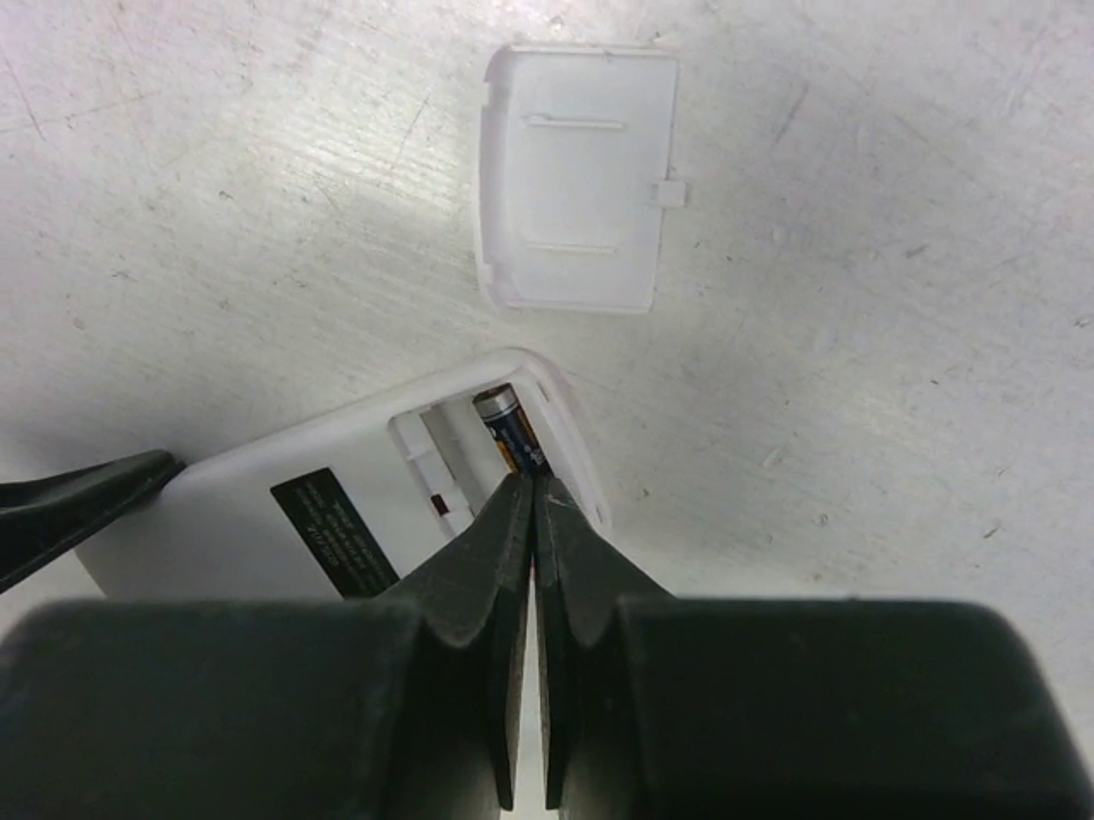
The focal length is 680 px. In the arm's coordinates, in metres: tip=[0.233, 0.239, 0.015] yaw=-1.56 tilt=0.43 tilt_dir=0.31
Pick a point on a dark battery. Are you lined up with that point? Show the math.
Dark battery: pixel (499, 409)
Spot straight below the gripper: (538, 461)
Error right in the image: about -0.008 m
Error up in the image: about 0.018 m
Image right, in the arm's axes = (cos(yaw), sin(yaw)) = (cos(-1.56), sin(-1.56)) = (0.011, -1.000)
Image up, in the arm's axes = (-sin(yaw), cos(yaw)) = (1.000, 0.011)
Move = error right * image right + error up * image up = -0.008 * (0.011, -1.000) + 0.018 * (1.000, 0.011) = (0.018, 0.008) m
New position = tip + move = (0.233, 0.239) + (0.018, 0.008) = (0.251, 0.247) m
Distance to move = sqrt(0.018^2 + 0.008^2) = 0.01970 m
Lined up (within 0.02 m)? 0.01970 < 0.02, so yes
